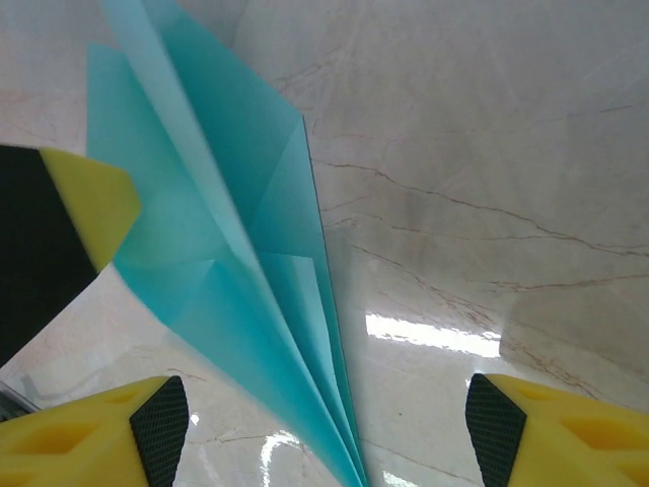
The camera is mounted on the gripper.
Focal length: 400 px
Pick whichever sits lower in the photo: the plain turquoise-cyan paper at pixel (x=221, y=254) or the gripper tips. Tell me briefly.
In the photo, the gripper tips appear lower than the plain turquoise-cyan paper at pixel (x=221, y=254).
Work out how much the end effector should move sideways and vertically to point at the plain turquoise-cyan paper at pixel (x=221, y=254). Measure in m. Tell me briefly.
Slide 0.040 meters to the left and 0.001 meters up.
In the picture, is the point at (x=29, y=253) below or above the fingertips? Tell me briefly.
In the picture, the point at (x=29, y=253) is above the fingertips.
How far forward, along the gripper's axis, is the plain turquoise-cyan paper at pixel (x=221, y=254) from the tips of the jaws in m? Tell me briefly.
Approx. 0.069 meters.
